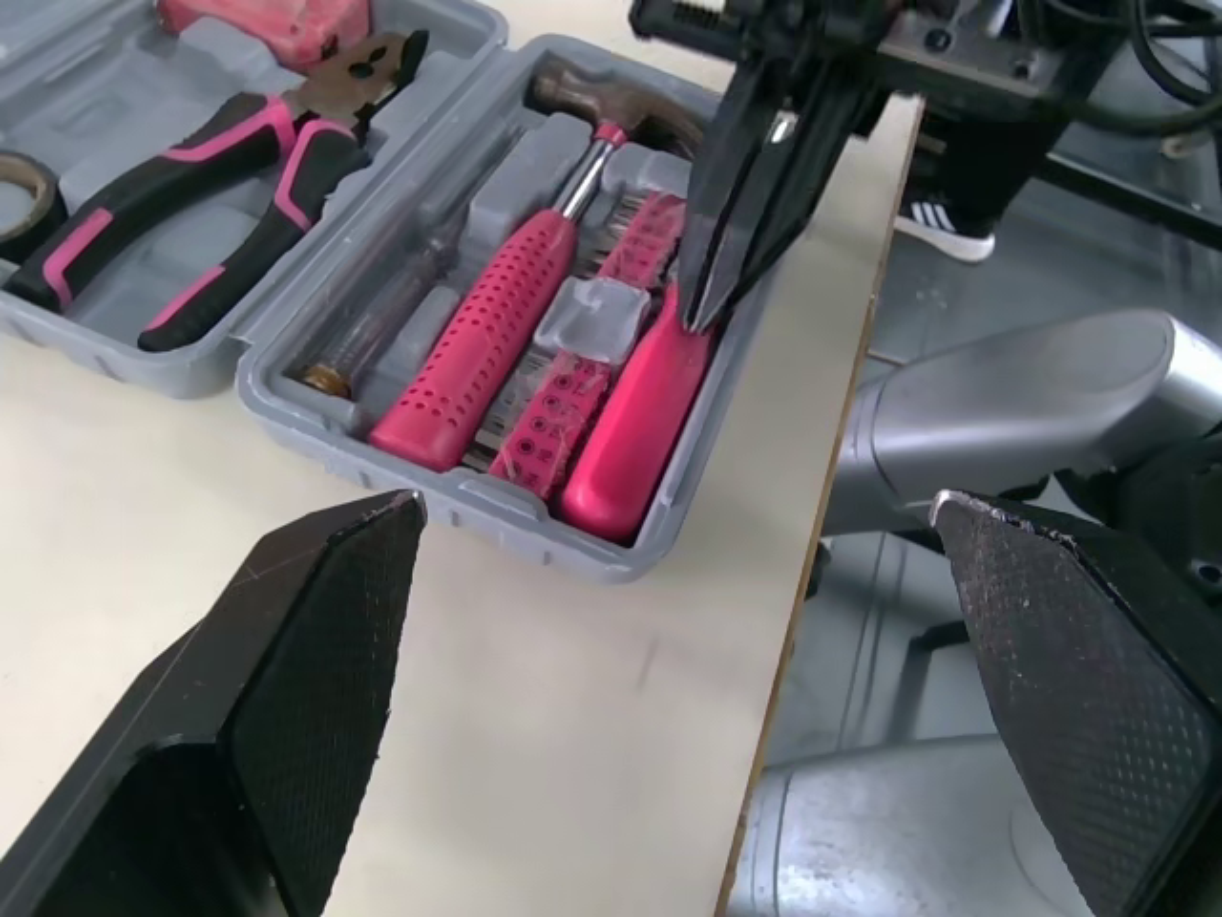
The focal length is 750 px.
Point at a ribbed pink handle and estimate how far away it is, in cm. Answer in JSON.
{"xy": [430, 428], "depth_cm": 19.2}
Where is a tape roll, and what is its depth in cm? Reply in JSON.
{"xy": [27, 172], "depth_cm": 22.1}
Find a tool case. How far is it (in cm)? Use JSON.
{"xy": [100, 90], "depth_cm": 24.7}
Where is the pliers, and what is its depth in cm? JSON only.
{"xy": [312, 125], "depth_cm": 24.2}
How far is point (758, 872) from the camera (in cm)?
31.9
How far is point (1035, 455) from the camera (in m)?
0.380
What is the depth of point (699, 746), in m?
0.185
